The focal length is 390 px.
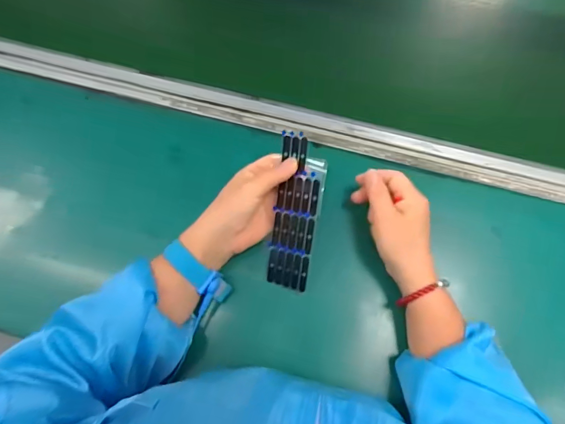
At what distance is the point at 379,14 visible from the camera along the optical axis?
79.6 cm

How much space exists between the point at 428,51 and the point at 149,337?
77.6 cm

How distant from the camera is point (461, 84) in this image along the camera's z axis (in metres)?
0.832

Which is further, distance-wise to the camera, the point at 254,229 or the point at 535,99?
the point at 535,99

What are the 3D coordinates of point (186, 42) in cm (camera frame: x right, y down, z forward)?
(-18.2, -31.9, 74.7)

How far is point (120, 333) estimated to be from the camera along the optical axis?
13.33 inches

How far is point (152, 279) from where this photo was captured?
374mm

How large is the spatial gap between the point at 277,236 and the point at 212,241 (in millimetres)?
70

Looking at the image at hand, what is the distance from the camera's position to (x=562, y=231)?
16.97 inches

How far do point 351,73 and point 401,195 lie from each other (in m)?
0.542

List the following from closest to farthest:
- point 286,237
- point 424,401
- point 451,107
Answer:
point 424,401, point 286,237, point 451,107

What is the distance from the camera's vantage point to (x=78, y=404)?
0.290 m

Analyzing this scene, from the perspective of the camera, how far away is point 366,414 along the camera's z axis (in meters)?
0.276

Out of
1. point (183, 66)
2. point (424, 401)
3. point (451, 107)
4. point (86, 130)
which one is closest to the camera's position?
point (424, 401)

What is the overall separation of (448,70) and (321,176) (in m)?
0.601

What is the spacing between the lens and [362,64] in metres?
0.843

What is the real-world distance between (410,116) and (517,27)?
257 mm

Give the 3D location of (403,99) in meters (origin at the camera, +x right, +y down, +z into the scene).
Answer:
(0.272, -0.253, 0.876)

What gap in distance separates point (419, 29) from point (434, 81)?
11.2 cm

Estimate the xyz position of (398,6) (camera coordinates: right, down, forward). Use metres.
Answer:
(0.236, -0.417, 0.790)

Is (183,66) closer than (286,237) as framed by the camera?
No

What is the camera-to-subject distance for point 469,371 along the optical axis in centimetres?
33.0

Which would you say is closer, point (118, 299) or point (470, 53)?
point (118, 299)
